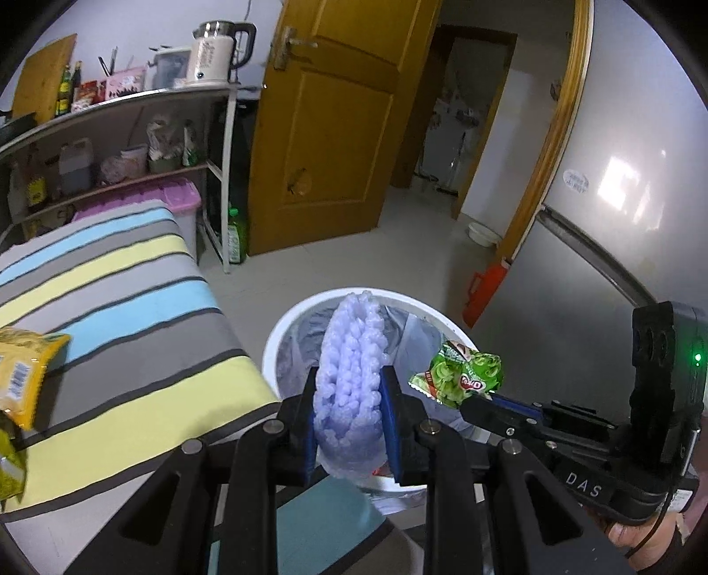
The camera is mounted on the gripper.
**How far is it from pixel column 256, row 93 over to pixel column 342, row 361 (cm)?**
130.3

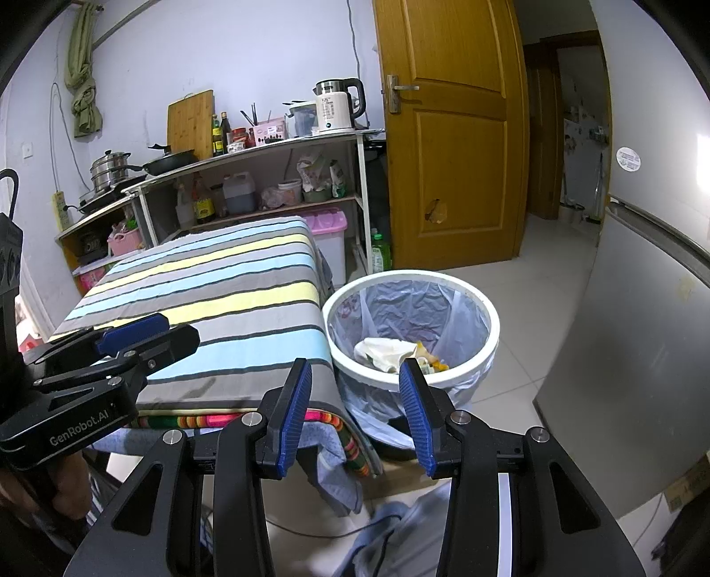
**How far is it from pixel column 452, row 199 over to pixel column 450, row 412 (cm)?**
131.6

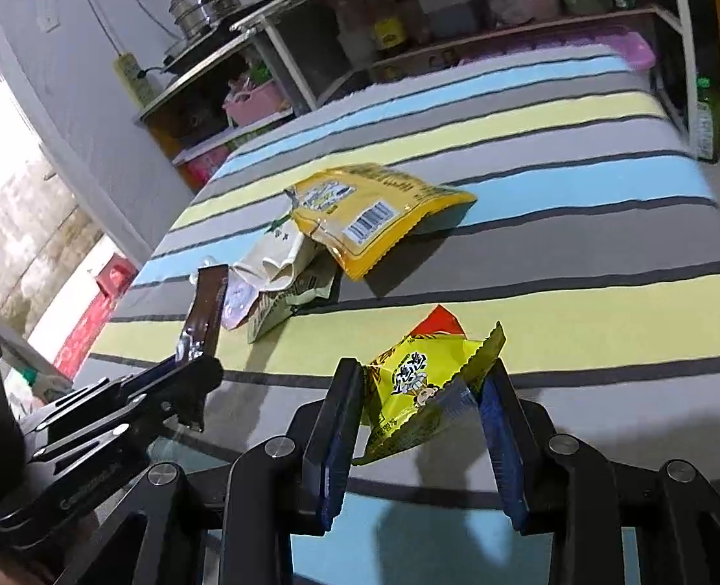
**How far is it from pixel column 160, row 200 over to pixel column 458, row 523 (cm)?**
157.1

